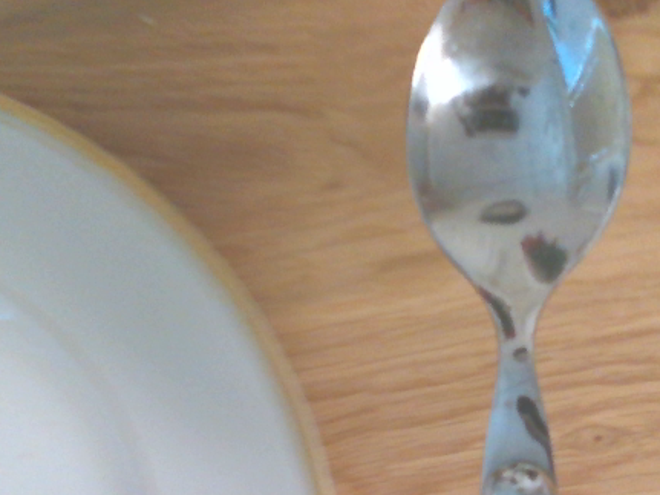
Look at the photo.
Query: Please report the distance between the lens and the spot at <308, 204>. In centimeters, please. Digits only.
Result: 24.1
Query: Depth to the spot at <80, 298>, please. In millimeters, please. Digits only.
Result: 230
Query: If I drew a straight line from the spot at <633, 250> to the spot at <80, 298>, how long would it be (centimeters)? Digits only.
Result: 13.9
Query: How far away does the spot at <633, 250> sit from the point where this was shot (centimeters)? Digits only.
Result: 23.6
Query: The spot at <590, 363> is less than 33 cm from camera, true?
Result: yes
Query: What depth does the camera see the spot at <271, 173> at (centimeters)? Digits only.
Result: 24.3
